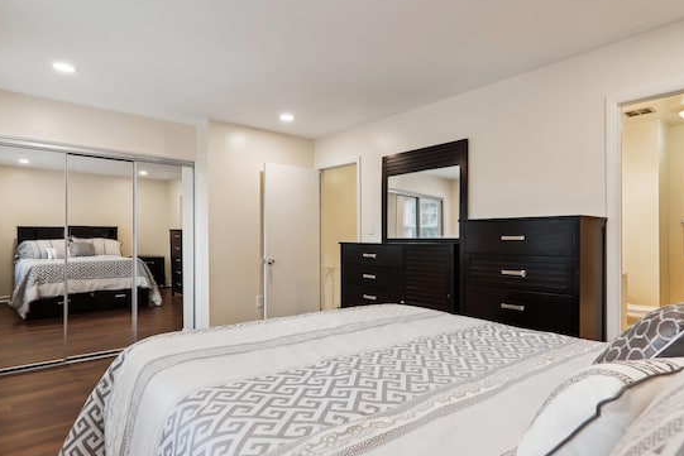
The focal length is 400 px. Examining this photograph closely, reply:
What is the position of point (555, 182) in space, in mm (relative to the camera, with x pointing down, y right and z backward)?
(-333, 1575, -2861)

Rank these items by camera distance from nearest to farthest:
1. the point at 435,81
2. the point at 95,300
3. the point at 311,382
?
the point at 311,382 < the point at 435,81 < the point at 95,300

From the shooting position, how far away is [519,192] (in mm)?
3075

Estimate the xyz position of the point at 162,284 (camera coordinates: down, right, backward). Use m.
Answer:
(0.62, -1.95, -4.36)

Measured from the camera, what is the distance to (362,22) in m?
2.38

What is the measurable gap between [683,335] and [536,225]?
1.71 m

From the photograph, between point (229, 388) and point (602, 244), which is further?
point (602, 244)

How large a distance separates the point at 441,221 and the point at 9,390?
376 centimetres

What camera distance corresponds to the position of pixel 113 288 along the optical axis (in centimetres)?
406

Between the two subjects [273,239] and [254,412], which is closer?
[254,412]

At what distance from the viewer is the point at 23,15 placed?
2.36 m

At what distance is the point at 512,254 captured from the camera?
8.65ft

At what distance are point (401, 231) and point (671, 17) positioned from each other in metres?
2.54

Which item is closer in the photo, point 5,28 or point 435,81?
point 5,28

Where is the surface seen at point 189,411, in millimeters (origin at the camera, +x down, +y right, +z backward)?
(470, -391, -1012)

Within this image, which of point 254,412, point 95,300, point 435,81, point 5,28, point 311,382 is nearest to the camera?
point 254,412

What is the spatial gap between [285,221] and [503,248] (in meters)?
2.72

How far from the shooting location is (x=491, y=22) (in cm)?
235

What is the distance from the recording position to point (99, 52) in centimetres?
282

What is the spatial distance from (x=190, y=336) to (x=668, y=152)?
17.0ft

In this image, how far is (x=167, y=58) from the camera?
114 inches

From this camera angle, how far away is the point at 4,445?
2230mm

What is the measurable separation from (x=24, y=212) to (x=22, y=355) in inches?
50.2
